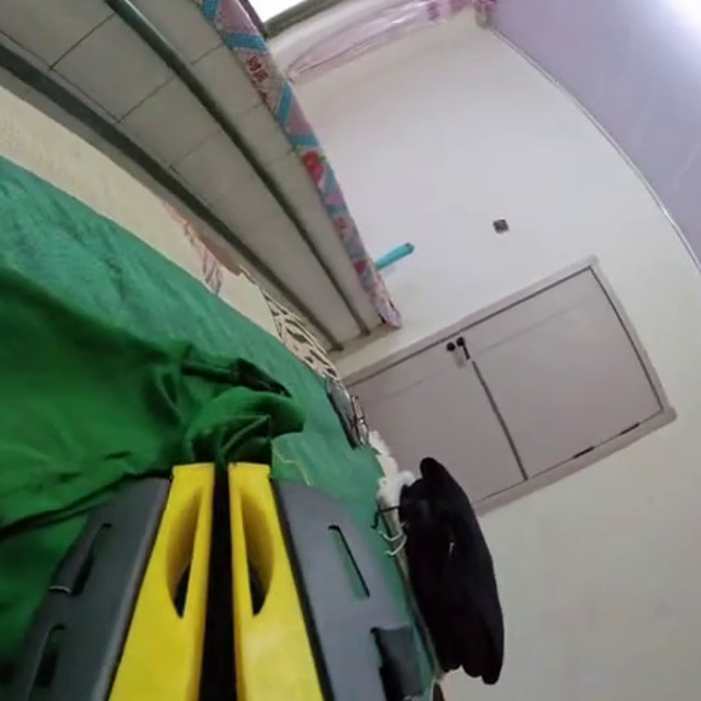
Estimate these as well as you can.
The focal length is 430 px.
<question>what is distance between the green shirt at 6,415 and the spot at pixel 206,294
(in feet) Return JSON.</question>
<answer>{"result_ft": 1.3}</answer>
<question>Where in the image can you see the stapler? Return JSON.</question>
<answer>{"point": null}</answer>
